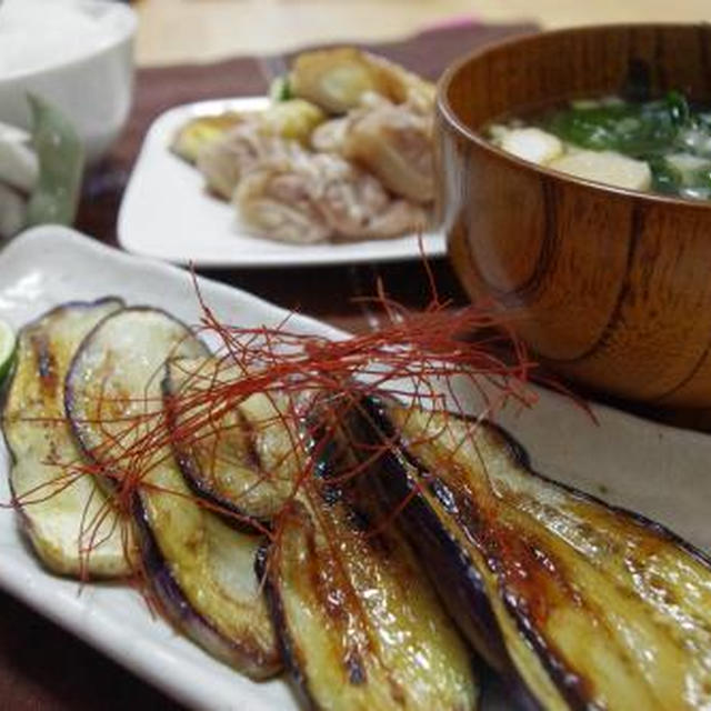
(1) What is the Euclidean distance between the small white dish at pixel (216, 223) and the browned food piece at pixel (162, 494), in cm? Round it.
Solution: ~17 centimetres.
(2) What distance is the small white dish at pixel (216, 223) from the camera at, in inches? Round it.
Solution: ~21 inches.
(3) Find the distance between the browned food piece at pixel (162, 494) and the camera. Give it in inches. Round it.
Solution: ~15 inches.
